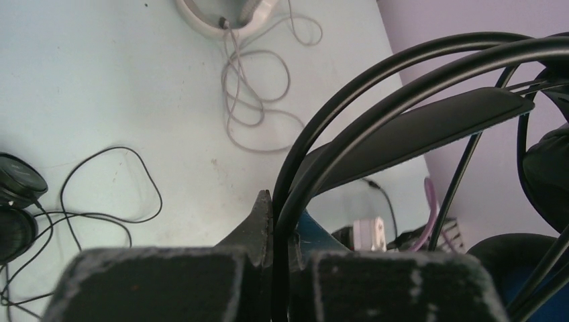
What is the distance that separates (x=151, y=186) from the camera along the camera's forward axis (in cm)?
45.4

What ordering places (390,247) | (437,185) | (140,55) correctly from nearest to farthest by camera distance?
(140,55) → (390,247) → (437,185)

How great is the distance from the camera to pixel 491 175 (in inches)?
28.97

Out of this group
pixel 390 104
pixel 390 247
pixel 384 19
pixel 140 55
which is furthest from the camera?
pixel 384 19

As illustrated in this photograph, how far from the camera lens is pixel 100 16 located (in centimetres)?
46.5

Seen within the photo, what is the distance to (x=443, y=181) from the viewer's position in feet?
2.75

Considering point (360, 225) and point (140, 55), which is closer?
point (360, 225)

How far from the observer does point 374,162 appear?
0.10m

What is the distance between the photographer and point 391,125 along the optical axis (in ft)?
0.36

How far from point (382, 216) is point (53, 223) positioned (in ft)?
2.07

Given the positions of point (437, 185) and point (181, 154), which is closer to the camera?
point (181, 154)

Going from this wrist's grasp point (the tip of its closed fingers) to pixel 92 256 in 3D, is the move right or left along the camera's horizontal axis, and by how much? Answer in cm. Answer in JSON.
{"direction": "left", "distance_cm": 2.0}

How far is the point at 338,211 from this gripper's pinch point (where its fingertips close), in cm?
50.8

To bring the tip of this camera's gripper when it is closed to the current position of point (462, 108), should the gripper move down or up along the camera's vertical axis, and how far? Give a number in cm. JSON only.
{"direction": "up", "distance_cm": 3.6}

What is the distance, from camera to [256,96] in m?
0.58

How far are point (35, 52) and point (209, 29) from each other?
260 millimetres

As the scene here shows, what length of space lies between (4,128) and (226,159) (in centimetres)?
30.4

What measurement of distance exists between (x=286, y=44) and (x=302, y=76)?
0.259 ft

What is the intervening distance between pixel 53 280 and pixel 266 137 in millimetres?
391

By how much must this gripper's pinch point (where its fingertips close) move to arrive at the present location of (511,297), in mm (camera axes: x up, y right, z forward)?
(-61, 133, 17)

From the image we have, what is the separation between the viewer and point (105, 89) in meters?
0.45

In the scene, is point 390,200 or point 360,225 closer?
point 360,225

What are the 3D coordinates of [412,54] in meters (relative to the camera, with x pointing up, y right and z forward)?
(0.038, 0.044, 0.101)

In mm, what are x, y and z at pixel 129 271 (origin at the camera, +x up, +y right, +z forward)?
(-12, -18, 32)

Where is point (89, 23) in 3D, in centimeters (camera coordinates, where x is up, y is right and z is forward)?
(22.1, -31.4, 45.4)

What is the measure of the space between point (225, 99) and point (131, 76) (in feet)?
0.52

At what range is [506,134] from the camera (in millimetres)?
693
